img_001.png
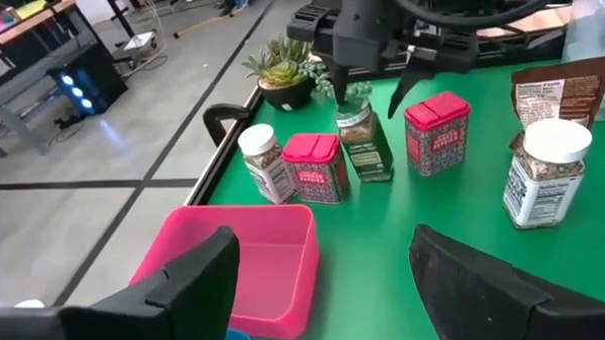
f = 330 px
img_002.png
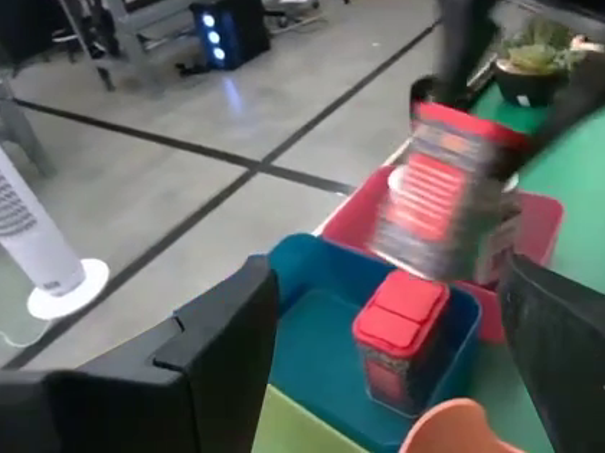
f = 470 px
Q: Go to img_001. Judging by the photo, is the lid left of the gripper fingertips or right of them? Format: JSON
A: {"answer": "right"}
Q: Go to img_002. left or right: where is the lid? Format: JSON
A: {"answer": "right"}
